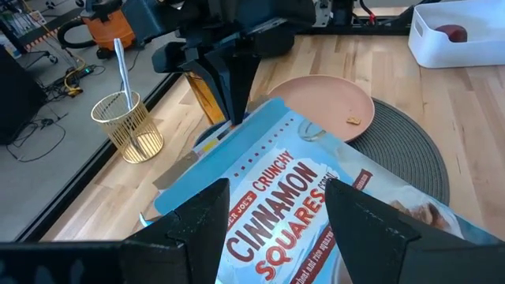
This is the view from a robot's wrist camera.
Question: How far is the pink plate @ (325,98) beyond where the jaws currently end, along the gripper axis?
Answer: 411 millimetres

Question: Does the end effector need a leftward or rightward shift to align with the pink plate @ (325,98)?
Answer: right

